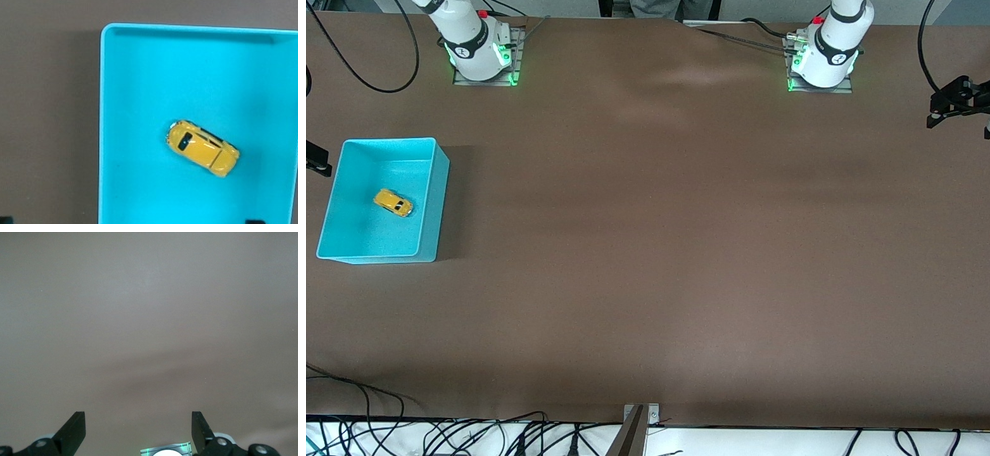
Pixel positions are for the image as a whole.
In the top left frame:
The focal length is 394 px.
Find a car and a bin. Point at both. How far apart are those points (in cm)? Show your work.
Car: at (205, 147), depth ≈ 53.8 cm
Bin: at (115, 145), depth ≈ 56.4 cm
Offset in the image plane ≈ 12.5 cm
Depth offset = 56.4 - 53.8 = 2.6 cm
Distance = √(offset in the image plane² + depth offset²) = √(12.5² + 2.6²) = 12.8 cm
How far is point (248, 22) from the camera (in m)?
0.539
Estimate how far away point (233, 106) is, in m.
0.561
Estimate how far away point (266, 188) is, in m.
0.559
